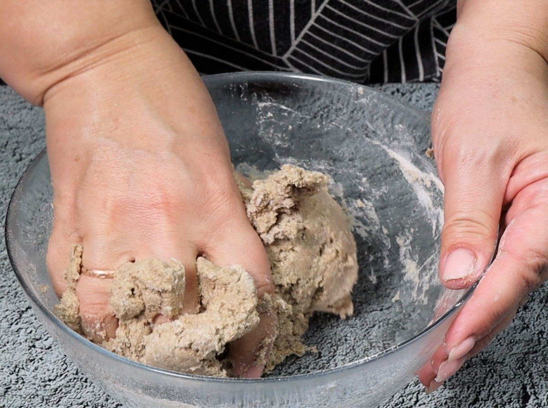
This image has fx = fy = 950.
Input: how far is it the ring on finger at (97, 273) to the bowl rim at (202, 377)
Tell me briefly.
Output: About 8 centimetres apart.
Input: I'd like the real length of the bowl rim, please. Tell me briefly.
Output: close to 20 centimetres
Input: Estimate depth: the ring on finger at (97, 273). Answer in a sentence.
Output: It's 43 centimetres away.
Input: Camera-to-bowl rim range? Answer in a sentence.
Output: I'd estimate 38 centimetres.
